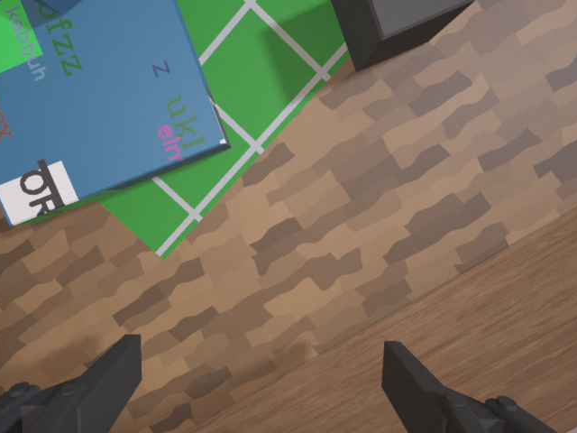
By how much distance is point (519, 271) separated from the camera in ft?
2.968

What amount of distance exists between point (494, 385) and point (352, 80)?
1.130m

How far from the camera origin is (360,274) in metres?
0.165

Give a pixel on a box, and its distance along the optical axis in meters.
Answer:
(71, 96), 0.125 meters

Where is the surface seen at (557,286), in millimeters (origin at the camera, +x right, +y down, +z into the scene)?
(747, 197, 916)

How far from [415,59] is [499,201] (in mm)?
84

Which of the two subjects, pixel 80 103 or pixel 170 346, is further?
pixel 170 346

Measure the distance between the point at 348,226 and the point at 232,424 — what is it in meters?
1.015

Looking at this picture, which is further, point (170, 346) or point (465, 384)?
point (465, 384)

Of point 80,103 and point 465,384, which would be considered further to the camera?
point 465,384

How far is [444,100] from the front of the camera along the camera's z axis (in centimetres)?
15.6

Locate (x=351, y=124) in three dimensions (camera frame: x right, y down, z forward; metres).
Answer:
(0.031, -0.046, 0.155)

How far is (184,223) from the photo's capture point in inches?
6.11

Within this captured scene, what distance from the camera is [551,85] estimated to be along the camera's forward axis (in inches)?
6.22

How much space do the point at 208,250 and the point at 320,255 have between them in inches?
2.37

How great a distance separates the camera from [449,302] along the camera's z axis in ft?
2.970

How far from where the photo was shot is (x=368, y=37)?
125mm

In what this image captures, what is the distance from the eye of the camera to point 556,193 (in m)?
0.165
